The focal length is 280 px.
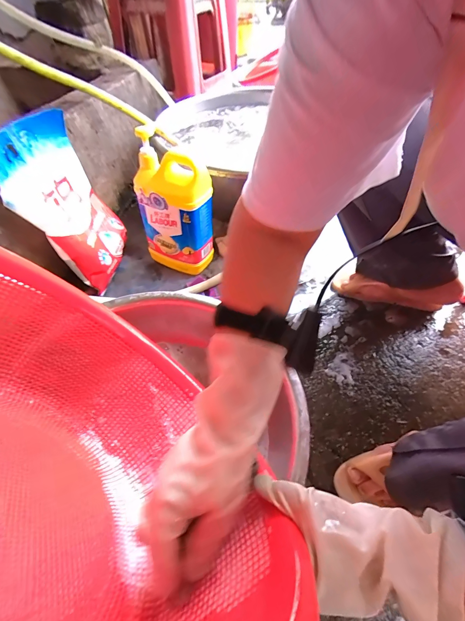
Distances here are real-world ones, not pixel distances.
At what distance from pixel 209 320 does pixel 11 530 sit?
1.044 ft

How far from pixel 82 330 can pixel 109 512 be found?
0.23 m

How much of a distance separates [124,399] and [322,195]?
382mm

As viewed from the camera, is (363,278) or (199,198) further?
(363,278)

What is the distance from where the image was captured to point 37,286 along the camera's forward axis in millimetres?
353

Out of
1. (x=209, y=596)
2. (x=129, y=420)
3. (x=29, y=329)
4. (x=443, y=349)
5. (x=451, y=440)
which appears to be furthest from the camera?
(x=443, y=349)

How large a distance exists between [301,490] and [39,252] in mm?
618

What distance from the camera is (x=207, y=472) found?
0.23m

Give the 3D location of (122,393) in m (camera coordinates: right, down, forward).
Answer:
(-0.167, 0.125, 0.423)

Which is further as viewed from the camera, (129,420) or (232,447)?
(129,420)

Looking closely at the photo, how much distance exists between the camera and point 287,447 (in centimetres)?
42.5

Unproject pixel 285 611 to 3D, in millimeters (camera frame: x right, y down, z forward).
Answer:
(29, 166, 155)

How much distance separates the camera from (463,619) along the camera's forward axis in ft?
0.56

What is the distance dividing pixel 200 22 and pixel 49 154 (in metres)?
0.94

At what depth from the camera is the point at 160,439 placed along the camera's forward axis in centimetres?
39.7

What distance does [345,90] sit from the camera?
0.17 metres

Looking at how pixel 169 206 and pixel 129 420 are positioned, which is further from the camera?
pixel 169 206

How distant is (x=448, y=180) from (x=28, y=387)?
0.50 m

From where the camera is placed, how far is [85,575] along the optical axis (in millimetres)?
240

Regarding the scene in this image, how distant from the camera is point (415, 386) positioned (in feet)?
1.60

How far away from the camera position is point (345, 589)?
0.20 metres

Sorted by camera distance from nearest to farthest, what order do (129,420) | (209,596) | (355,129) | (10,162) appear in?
(355,129) < (209,596) < (129,420) < (10,162)

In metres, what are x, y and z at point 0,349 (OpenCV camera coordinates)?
(-0.287, 0.048, 0.345)
